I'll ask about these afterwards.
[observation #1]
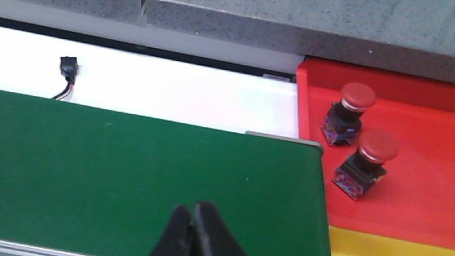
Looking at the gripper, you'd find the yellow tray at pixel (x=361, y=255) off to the right in this shot.
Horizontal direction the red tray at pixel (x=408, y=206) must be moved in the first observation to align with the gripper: left.
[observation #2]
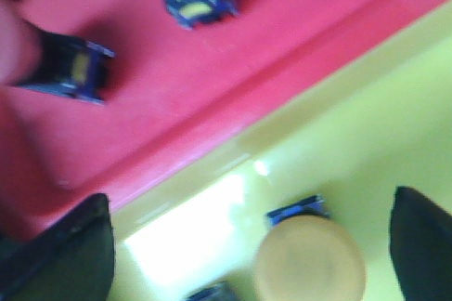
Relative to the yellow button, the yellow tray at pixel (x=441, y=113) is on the right in the image.
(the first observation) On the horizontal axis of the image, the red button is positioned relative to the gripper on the right.
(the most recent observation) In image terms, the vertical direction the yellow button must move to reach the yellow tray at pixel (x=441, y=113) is up.
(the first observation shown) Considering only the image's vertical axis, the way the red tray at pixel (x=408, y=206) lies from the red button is down.
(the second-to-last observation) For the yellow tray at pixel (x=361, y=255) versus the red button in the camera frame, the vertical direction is down.
